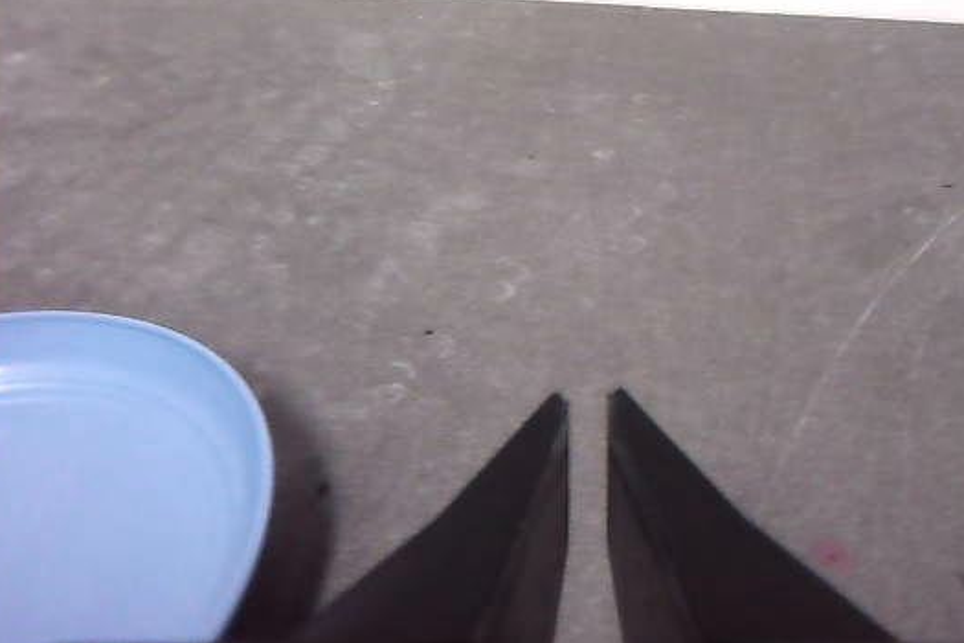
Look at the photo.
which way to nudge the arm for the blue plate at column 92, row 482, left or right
My answer: left.
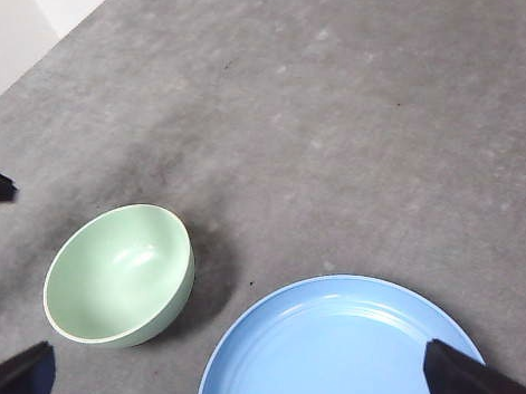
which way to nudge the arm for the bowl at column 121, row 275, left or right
My answer: left.
